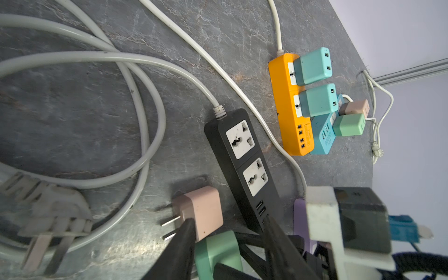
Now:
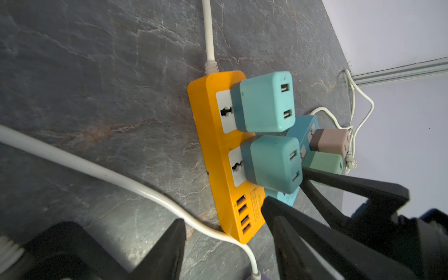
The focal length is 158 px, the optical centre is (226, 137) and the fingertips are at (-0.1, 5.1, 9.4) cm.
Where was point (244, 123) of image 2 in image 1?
[302, 78]
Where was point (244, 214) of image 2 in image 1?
[301, 136]
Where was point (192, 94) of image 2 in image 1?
[271, 67]
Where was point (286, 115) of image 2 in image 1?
[327, 69]
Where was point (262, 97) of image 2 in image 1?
[314, 60]
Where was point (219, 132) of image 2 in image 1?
[289, 83]
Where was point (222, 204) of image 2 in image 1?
[286, 131]
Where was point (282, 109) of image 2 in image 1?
[326, 65]
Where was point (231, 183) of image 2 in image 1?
[295, 114]
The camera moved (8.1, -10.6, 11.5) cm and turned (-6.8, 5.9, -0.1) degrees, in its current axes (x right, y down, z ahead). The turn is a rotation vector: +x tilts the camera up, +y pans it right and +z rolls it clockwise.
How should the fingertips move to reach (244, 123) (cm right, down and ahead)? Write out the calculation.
Match in image 1: (302, 78)
Lens distortion: small, but non-square pixels can throw off triangulation
Depth ≈ 13.9 cm
Right of the camera = (x - centre x) * depth / focal length = (244 - 226) * 13.9 / 158 = 1.6 cm
Down from the camera = (y - centre y) * depth / focal length = (123 - 137) * 13.9 / 158 = -1.2 cm
From the fingertips = (right, down, depth) - fingertips = (1.6, -1.2, 13.9) - (-0.1, 5.1, 9.4) = (1.7, -6.3, 4.5) cm
Would closing now pinch that exact spot? no
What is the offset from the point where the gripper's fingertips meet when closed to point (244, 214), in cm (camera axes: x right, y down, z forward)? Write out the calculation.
Match in image 1: (301, 136)
Lens distortion: small
With the camera's turn undone = (301, 136) rotated by (6.8, -5.9, 0.1) degrees = (282, 118)
Parallax in y = 118 - 214 = -96 px
Pixels from centre = 118 - 137 = -19 px
Depth = (focal length * move down - pixels from centre * move ahead) / parallax = (158 * (-10.6) - (-19) * 11.5) / (-96) = (-1674.8 - (-218.5)) / (-96) = -1456.3 / (-96) = 15.2 cm
Right of the camera ≈ 1.7 cm
Down from the camera ≈ 6.9 cm
From the fingertips = (right, down, depth) - fingertips = (1.7, 6.9, 15.2) - (-0.1, 5.1, 9.4) = (1.8, 1.8, 5.8) cm
Would closing now pinch that exact spot? no
